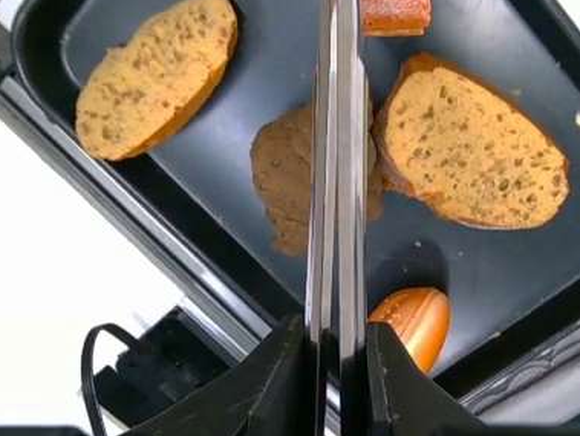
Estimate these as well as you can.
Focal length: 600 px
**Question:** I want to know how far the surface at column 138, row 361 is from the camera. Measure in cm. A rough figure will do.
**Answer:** 43 centimetres.

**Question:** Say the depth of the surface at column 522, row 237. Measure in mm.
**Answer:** 347 millimetres.

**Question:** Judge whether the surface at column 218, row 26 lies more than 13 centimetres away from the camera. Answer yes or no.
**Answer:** Yes.

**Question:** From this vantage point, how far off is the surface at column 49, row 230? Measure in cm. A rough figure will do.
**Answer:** 41 centimetres.

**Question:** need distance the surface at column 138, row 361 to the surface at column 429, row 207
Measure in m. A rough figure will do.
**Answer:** 0.23 metres.

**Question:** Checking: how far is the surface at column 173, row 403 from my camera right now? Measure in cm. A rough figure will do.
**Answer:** 43 centimetres.

